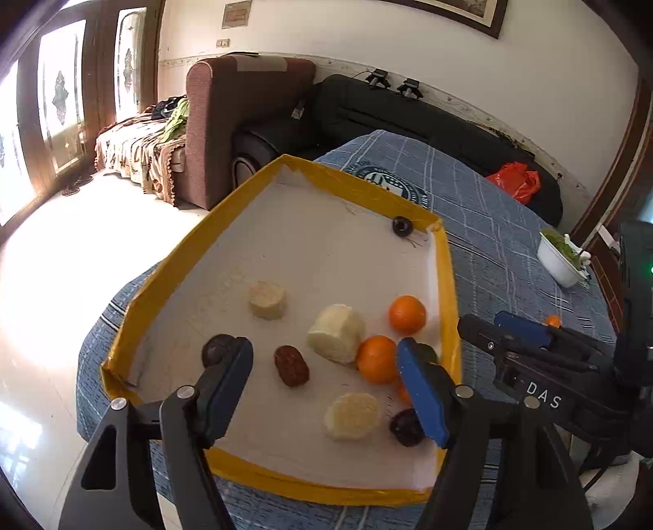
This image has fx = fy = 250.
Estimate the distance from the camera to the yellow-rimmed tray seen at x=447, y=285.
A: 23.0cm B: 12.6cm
A
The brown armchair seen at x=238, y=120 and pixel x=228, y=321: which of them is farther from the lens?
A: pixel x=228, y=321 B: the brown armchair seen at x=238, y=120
B
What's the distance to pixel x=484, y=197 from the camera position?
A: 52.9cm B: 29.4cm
A
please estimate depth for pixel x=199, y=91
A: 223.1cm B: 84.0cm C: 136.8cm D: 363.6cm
B
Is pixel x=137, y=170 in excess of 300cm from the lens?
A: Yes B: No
B
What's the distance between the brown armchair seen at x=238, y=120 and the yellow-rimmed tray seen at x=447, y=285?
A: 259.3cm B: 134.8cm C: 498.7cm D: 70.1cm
B
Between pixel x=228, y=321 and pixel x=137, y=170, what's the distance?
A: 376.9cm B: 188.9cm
B
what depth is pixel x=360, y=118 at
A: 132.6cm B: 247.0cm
A
